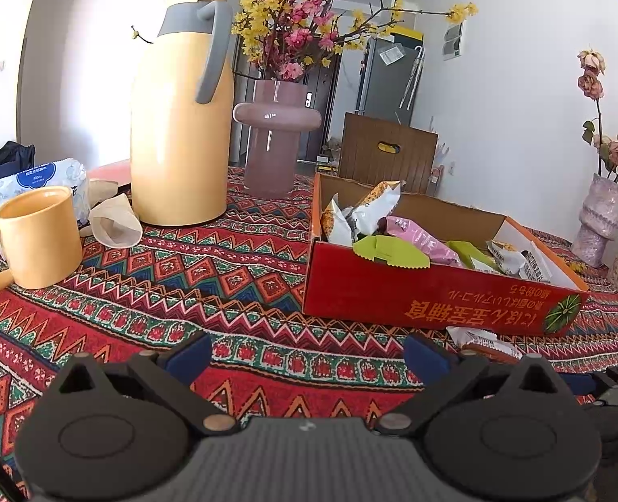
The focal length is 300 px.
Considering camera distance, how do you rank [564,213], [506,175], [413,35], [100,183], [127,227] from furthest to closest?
[413,35] → [506,175] → [564,213] → [100,183] → [127,227]

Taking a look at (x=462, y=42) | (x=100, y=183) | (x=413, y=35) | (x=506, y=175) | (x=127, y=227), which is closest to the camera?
(x=127, y=227)

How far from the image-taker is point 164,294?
0.238m

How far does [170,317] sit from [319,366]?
0.394 ft

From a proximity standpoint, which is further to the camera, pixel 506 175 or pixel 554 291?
pixel 506 175

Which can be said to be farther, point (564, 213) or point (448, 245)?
point (564, 213)

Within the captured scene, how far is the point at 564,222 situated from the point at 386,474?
1195 millimetres

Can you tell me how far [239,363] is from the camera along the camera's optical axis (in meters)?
0.189

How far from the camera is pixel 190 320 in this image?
21.6 centimetres

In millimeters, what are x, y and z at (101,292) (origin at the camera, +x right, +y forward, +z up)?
(-185, 221, -35)

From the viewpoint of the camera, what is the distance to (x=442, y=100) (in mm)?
1997

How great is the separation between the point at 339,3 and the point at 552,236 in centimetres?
424.5

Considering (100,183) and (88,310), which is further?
(100,183)

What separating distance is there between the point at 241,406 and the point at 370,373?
9.3 centimetres

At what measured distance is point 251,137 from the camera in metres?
0.470

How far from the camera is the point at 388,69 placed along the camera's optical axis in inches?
100.16

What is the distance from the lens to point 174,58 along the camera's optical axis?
265 mm

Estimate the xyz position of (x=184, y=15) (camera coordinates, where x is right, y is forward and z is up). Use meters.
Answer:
(-0.146, 0.252, 0.280)

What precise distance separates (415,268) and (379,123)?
1086 mm

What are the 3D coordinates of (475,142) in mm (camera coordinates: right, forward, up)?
(985, 1505, 652)

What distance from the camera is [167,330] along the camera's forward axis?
0.661 ft

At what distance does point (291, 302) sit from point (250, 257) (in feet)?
0.268

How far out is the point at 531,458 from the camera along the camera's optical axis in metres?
0.035
